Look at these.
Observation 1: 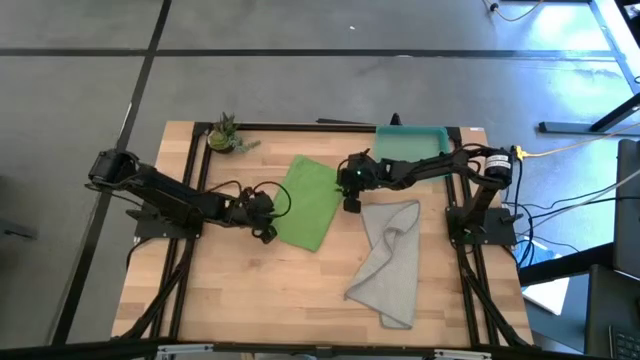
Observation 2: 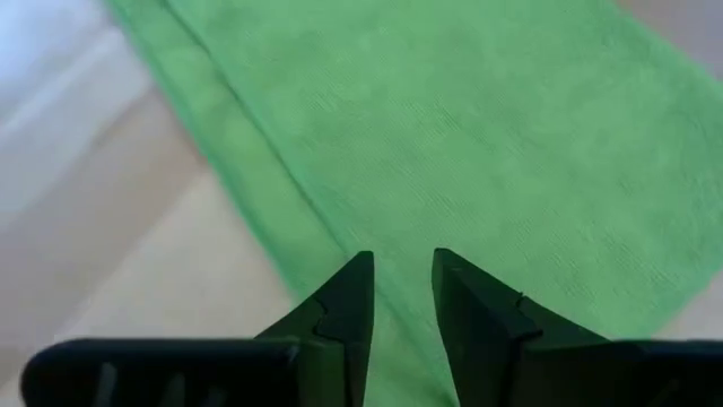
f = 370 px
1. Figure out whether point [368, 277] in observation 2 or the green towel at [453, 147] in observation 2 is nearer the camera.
point [368, 277] in observation 2
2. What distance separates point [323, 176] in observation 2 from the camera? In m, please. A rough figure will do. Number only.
0.15
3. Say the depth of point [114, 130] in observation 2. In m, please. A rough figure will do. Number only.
0.17
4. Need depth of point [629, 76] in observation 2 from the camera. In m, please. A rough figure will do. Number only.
0.18
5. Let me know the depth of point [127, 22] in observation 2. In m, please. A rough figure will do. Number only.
0.19
